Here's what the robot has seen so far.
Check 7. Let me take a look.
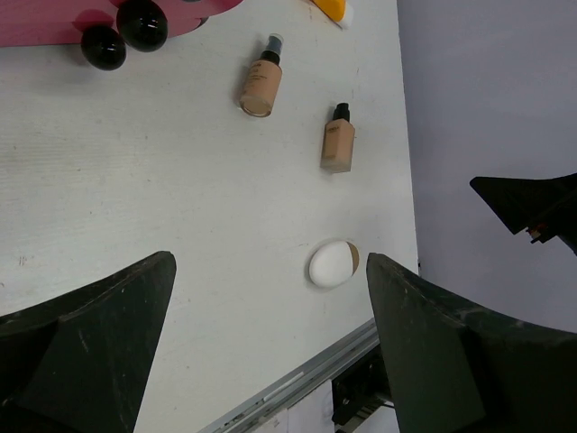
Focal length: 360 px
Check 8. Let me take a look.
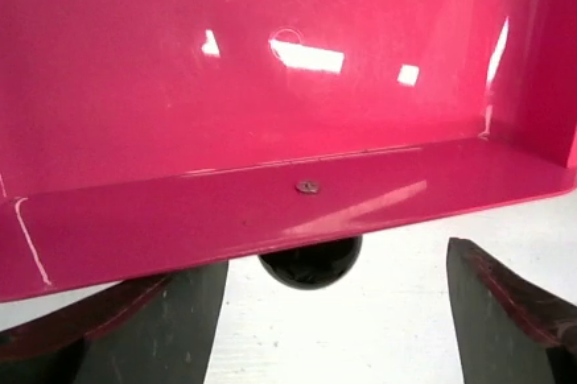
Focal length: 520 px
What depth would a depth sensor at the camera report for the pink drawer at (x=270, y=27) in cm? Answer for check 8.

13.5 centimeters.

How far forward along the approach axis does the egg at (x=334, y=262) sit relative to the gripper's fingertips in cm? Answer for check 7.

18.6 centimeters.

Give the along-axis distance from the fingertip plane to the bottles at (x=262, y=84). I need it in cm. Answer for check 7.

26.8 centimeters.

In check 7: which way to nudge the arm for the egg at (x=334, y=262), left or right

Right.

